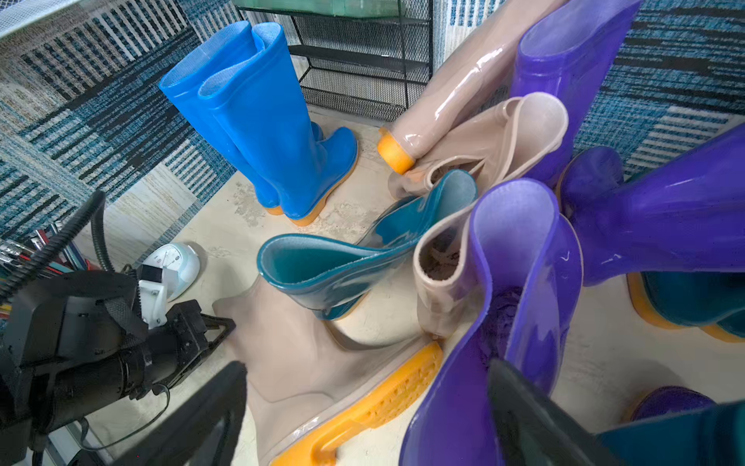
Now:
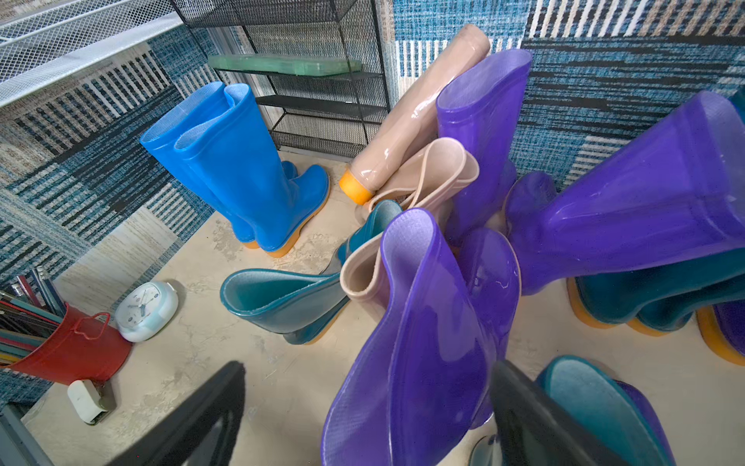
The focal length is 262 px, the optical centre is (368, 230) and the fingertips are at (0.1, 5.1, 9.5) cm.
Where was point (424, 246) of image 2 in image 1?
[538, 227]
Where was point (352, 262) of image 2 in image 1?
[427, 238]
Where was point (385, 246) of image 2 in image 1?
[478, 222]
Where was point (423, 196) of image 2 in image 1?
[516, 165]
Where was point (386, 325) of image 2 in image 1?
[485, 320]
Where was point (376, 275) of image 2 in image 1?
[463, 257]
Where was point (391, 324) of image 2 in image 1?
[486, 319]
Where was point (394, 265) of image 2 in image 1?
[488, 247]
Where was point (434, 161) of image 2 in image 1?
[526, 122]
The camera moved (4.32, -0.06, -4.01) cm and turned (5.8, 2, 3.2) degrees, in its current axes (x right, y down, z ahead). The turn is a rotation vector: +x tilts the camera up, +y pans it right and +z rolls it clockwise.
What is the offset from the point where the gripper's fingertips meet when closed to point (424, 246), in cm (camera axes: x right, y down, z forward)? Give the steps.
Same point in image 1: (538, 227)
Lens distortion: small
Without the rotation = (538, 227) rotated by (-5.8, -2, -3.2) degrees = (526, 244)
Disparity in x = 526 - 424 = 102 px
Pixels from centre = 526 - 368 = 158 px
Depth = (focal length * move right - pixels from centre * move ahead) / disparity = (262 * 4.32 - 158 * (-4.01)) / 102 = (1131.84 - (-633.58)) / 102 = 1765.42 / 102 = 17.3 cm
Right of the camera = (x - centre x) * depth / focal length = (424 - 368) * 17.3 / 262 = 3.7 cm
Down from the camera = (y - centre y) * depth / focal length = (246 - 230) * 17.3 / 262 = 1.1 cm
From the fingertips = (right, down, depth) - fingertips = (3.7, 1.1, 17.3) - (0.1, 5.1, 9.5) = (3.6, -4.0, 7.8) cm
Would closing now pinch that exact spot? no
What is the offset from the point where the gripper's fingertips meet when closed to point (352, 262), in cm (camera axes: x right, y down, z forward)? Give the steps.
Same point in image 1: (427, 238)
Lens distortion: small
Without the rotation = (427, 238) rotated by (-5.8, -2, -3.2) degrees = (419, 261)
Disparity in x = 419 - 352 = 67 px
Pixels from centre = 419 - 368 = 51 px
Depth = (focal length * move right - pixels from centre * move ahead) / disparity = (262 * 4.32 - 51 * (-4.01)) / 67 = (1131.84 - (-204.51)) / 67 = 1336.35 / 67 = 19.9 cm
Right of the camera ≈ -1.2 cm
Down from the camera ≈ 2.2 cm
From the fingertips = (right, down, depth) - fingertips = (-1.2, 2.2, 19.9) - (0.1, 5.1, 9.5) = (-1.3, -2.9, 10.4) cm
Would closing now pinch that exact spot? no
